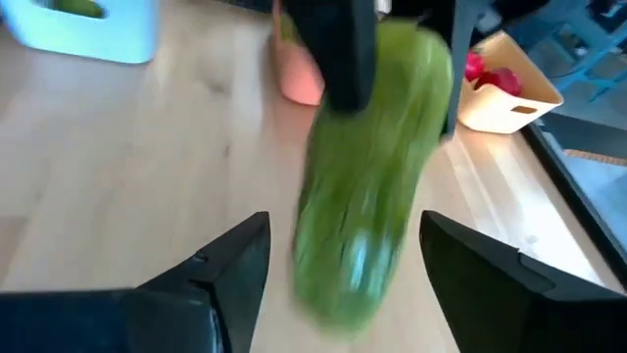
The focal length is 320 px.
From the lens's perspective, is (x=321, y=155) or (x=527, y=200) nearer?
(x=321, y=155)

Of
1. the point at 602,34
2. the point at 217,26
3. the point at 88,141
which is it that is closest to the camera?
the point at 88,141

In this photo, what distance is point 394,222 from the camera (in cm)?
9.7

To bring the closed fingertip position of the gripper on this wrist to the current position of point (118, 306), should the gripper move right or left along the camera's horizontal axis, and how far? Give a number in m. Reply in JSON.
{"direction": "left", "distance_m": 0.032}

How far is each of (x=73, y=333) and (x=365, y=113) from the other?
79 millimetres

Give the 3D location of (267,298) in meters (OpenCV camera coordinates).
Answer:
(-0.035, 0.095, 0.246)

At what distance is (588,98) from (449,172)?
158.16 inches

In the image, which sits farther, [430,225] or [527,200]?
[527,200]

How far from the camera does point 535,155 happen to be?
511mm

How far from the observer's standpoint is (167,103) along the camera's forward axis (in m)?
0.324

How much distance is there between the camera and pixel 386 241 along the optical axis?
0.098 m

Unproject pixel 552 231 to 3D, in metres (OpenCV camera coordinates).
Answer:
(0.315, 0.073, 0.412)

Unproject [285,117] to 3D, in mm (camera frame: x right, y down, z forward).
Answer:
(-31, -69, 370)

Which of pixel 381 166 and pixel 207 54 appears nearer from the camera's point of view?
pixel 381 166

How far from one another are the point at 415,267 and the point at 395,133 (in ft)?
0.829

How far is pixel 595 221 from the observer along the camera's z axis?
0.432 metres

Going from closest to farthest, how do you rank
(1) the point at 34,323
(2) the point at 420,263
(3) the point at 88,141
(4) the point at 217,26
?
(1) the point at 34,323 < (3) the point at 88,141 < (2) the point at 420,263 < (4) the point at 217,26

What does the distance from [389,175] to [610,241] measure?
0.498 meters

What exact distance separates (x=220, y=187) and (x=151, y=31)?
184mm

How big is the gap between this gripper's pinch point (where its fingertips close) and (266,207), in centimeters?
19.1

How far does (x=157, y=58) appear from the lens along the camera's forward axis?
1.167 feet

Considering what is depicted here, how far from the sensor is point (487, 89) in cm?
43.7

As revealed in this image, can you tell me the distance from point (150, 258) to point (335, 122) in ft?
0.667

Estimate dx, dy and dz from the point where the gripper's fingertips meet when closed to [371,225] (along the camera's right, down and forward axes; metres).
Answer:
(0.008, -0.004, -0.012)

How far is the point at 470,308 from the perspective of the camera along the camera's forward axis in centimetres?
7.7

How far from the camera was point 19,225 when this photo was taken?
219mm

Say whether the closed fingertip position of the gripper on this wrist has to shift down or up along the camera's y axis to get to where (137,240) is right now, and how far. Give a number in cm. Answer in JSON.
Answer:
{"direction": "down", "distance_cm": 3.0}
